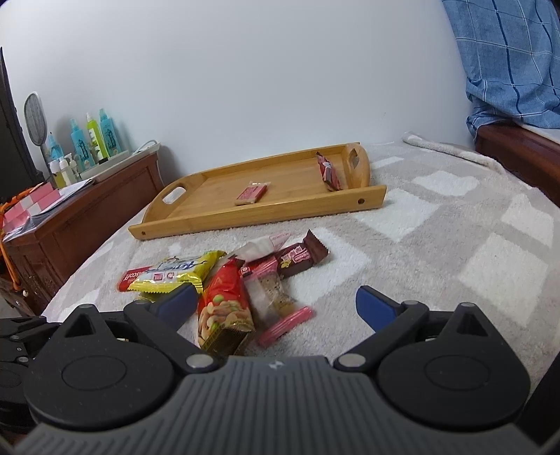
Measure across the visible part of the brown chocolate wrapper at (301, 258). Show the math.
Physical span ≈ 2.8 cm
Edge pixels: (292, 245), (308, 269)
Apparent span = √((308 - 292)² + (269 - 245)²) = 29 px
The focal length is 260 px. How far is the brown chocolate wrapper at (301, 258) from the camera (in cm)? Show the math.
Distance from the camera = focal length × physical span / apparent span = 260 × 2.8 / 29 = 25.1 cm
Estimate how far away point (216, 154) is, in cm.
78.4
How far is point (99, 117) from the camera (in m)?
0.714
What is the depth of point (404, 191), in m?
0.321
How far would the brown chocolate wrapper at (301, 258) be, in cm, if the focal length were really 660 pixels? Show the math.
Distance from the camera = focal length × physical span / apparent span = 660 × 2.8 / 29 = 63.7 cm
